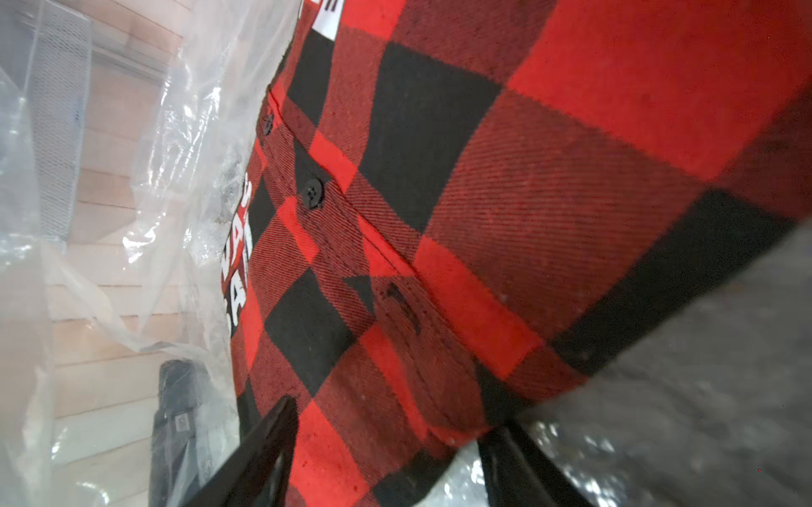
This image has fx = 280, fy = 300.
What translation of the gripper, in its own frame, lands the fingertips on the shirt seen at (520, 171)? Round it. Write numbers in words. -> right by three centimetres, up by seven centimetres, forward by zero centimetres
